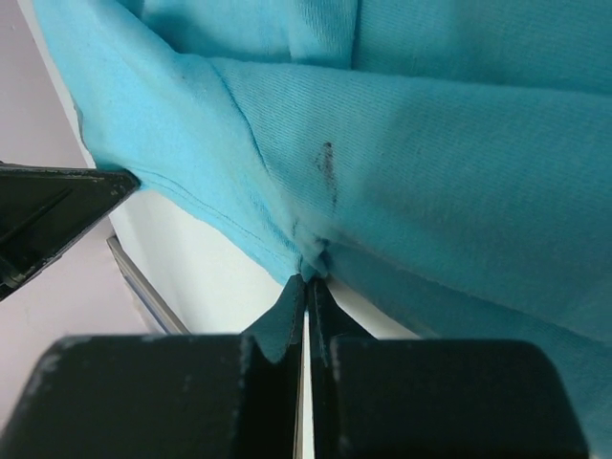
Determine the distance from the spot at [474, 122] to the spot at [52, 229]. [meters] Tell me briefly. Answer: About 0.238 m, straight-line.
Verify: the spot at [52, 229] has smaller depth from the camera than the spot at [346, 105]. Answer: no
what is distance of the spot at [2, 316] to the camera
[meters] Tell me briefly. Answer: About 0.530 m from the camera.
